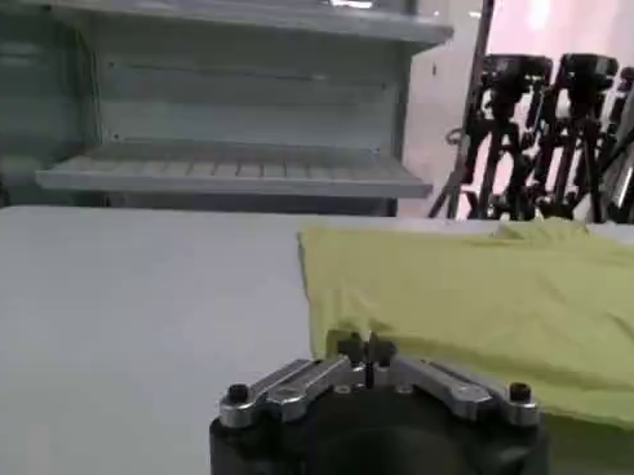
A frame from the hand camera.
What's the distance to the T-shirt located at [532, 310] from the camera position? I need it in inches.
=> 15.4 in
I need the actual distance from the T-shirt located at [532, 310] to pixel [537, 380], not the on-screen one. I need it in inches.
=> 4.1 in
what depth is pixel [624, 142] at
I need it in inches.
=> 52.4 in
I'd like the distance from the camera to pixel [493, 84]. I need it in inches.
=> 45.8 in
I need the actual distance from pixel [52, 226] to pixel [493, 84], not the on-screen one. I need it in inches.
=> 43.8 in
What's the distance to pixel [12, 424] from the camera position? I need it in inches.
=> 9.6 in
